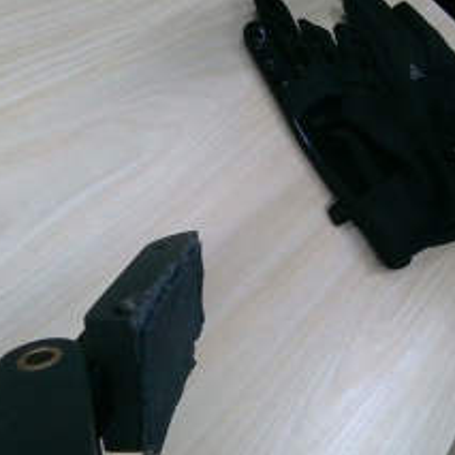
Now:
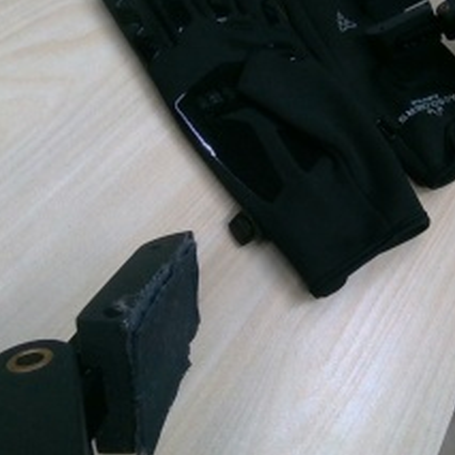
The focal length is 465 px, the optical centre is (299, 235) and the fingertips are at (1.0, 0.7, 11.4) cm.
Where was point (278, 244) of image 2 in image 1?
[362, 228]
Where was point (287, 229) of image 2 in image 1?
[370, 217]
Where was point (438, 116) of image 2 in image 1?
out of view
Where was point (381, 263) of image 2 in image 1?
[435, 254]
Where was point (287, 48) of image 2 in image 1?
[375, 87]
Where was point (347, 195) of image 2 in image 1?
[414, 199]
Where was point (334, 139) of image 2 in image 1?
[406, 158]
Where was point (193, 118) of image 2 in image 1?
[306, 131]
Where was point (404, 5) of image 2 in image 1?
out of view
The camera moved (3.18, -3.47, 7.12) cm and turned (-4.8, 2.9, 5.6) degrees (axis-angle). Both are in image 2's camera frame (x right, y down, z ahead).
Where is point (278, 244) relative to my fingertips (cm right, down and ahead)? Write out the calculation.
Same point in image 1: (362, 228)
Lens distortion: small
Without the rotation = (362, 228) rotated by (4.8, -2.9, -5.6) degrees = (336, 184)
Parallax in y = 184 - 244 = -60 px
Pixels from centre = 184 - 235 = -51 px
Depth = (focal length * move down - pixels from centre * move ahead) / parallax = (465 * (-3.47) - (-51) * 7.12) / (-60) = (-1613.55 - (-363.12)) / (-60) = -1250.43 / (-60) = 20.8 cm
Right of the camera = (x - centre x) * depth / focal length = (278 - 299) * 20.8 / 465 = -0.9 cm
Down from the camera = (y - centre y) * depth / focal length = (244 - 235) * 20.8 / 465 = 0.4 cm
Offset = (right, down, depth) - fingertips = (-0.9, 0.4, 20.8) - (1.0, 0.7, 11.4) = (-1.9, -0.3, 9.4) cm
Between the fingers? no
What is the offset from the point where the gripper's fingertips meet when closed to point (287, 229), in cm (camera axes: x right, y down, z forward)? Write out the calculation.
Same point in image 1: (370, 217)
Lens distortion: small
Without the rotation = (370, 217) rotated by (4.8, -2.9, -5.6) degrees = (343, 172)
Parallax in y = 172 - 229 = -57 px
Pixels from centre = 172 - 235 = -63 px
Depth = (focal length * move down - pixels from centre * move ahead) / parallax = (465 * (-3.47) - (-63) * 7.12) / (-57) = (-1613.55 - (-448.56)) / (-57) = -1164.99 / (-57) = 20.4 cm
Right of the camera = (x - centre x) * depth / focal length = (287 - 299) * 20.4 / 465 = -0.5 cm
Down from the camera = (y - centre y) * depth / focal length = (229 - 235) * 20.4 / 465 = -0.3 cm
Offset = (right, down, depth) - fingertips = (-0.5, -0.3, 20.4) - (1.0, 0.7, 11.4) = (-1.5, -1.0, 9.0) cm
Between the fingers? no
